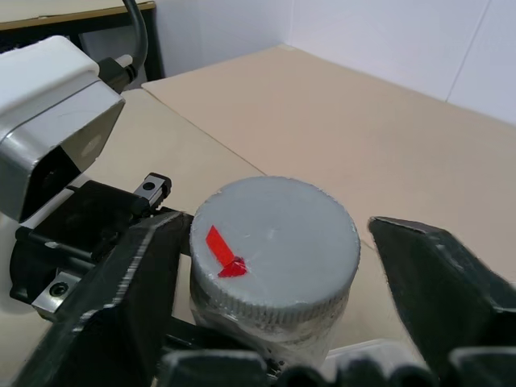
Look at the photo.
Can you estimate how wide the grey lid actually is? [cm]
4.7
